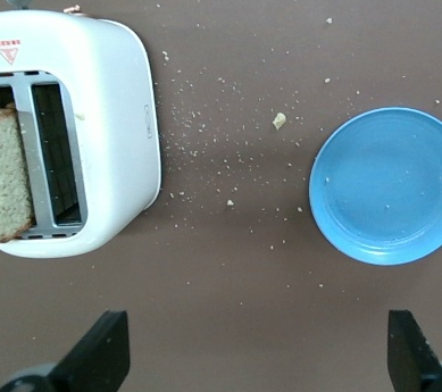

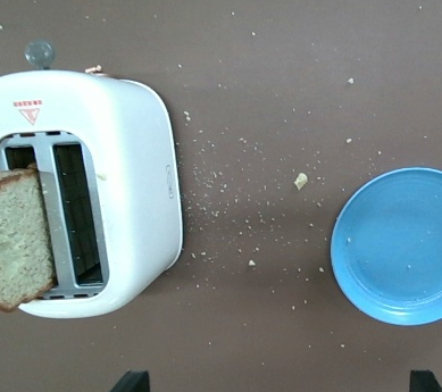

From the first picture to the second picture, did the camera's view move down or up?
Up.
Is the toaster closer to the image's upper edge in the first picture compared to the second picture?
Yes.
